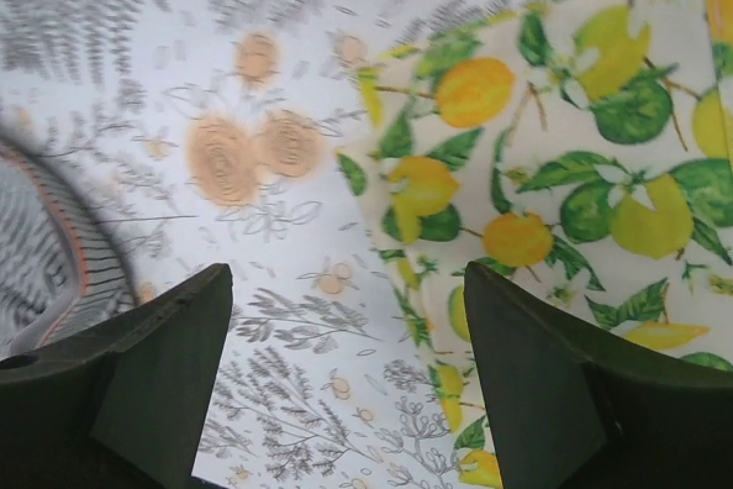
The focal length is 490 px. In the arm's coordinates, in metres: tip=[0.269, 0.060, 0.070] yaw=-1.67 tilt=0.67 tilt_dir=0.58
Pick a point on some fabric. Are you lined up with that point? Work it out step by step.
Fabric: pixel (555, 143)
Where the gripper would land if lowered vertically: (394, 229)
Gap right in the picture ~ 0.051 m
Gap up in the picture ~ 0.038 m
Picture right, in the arm's axes = (cos(yaw), sin(yaw)) = (cos(-1.67), sin(-1.67)) = (-0.099, -0.995)
Picture up, in the arm's axes = (-sin(yaw), cos(yaw)) = (0.995, -0.099)
Move = gap right * picture right + gap up * picture up = 0.051 * (-0.099, -0.995) + 0.038 * (0.995, -0.099) = (0.033, -0.055) m
Goal = tip + move = (0.269, 0.060) + (0.033, -0.055) = (0.302, 0.005) m
Length of the move = sqrt(0.033**2 + (-0.055)**2) = 0.064 m
Lined up (within 0.02 m)? 0.064 >= 0.02, so no
